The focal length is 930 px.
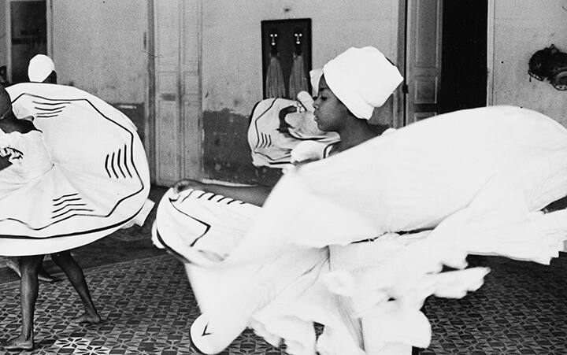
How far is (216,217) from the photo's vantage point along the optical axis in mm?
3322

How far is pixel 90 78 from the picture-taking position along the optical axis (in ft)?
38.0

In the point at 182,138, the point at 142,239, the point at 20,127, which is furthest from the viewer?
the point at 182,138

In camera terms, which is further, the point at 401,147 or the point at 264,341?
the point at 264,341

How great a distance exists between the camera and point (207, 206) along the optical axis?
132 inches

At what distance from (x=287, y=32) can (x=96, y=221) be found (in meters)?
4.89

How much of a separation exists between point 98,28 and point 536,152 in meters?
8.89

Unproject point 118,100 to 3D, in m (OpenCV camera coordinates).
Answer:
(-2.00, -0.93, 11.22)

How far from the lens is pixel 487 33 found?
8.12 meters

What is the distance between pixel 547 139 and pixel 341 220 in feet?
2.57

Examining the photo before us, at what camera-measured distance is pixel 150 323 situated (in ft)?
17.7

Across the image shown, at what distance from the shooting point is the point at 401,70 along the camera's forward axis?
28.0 ft

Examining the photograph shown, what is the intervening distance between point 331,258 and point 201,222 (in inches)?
19.0

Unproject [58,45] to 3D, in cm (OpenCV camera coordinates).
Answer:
(-287, -169, 1183)

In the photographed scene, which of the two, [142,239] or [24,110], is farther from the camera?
[142,239]

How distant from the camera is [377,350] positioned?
3270mm

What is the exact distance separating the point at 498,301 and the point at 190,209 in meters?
3.10

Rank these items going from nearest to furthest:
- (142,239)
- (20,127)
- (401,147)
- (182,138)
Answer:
(401,147) < (20,127) < (142,239) < (182,138)

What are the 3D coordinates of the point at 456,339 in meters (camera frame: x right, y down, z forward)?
(0.94, 0.89, 5.06)

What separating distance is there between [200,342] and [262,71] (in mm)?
6500

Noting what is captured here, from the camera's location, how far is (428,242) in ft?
10.1

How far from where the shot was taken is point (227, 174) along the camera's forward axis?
1020 cm

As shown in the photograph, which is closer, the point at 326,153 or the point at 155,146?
the point at 326,153
